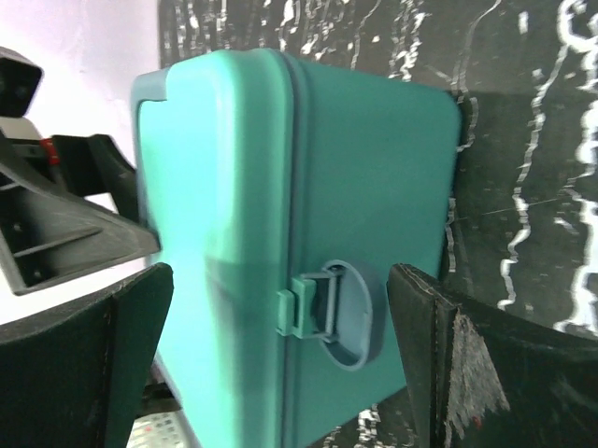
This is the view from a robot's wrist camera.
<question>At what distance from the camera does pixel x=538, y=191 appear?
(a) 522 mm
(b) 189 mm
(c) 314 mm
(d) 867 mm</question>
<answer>b</answer>
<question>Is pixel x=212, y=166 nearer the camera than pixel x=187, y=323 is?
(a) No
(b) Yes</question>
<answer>b</answer>
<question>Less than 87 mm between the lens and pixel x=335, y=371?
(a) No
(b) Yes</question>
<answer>a</answer>
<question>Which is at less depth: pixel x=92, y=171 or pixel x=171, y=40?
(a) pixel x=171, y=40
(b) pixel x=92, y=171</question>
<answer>b</answer>
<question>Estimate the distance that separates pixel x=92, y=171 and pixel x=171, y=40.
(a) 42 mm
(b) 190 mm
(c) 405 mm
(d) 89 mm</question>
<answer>c</answer>
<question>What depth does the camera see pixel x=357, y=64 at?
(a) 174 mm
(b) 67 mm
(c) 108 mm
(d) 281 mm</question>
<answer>d</answer>
